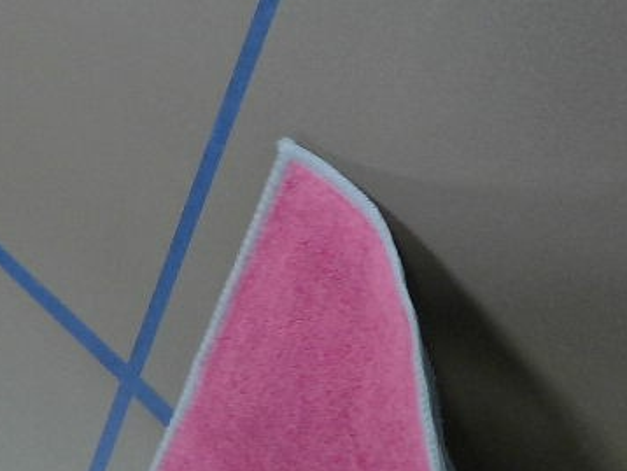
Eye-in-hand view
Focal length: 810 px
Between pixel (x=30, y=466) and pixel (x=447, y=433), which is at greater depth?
pixel (x=30, y=466)
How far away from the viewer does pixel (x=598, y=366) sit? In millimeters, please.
243 mm
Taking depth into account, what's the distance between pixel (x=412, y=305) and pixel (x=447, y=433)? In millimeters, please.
46 mm
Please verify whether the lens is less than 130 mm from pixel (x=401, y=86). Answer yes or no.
no
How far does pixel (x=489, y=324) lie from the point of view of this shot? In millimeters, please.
266 mm
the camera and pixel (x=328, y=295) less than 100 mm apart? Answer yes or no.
no
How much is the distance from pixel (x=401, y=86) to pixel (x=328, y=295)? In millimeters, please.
82 mm
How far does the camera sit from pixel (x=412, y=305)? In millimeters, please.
282 mm
